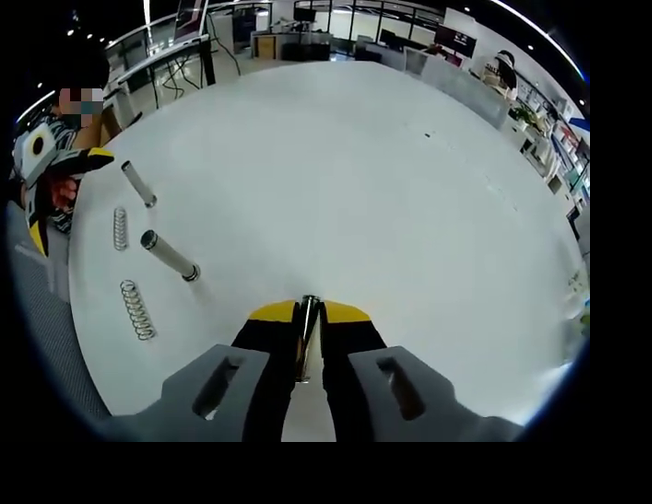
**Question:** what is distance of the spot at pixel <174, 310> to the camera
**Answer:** roughly 4 inches

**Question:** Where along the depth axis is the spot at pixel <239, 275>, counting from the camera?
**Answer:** roughly 5 inches

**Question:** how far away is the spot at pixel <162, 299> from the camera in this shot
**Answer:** roughly 5 inches

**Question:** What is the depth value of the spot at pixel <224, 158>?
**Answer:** roughly 8 inches

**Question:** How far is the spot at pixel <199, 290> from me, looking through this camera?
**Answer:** roughly 5 inches

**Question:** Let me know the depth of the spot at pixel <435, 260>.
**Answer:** roughly 6 inches

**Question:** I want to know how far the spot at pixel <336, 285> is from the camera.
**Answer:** roughly 5 inches

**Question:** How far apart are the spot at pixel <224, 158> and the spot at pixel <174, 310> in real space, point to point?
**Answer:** roughly 7 inches

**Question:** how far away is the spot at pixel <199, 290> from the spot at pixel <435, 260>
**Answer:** roughly 8 inches

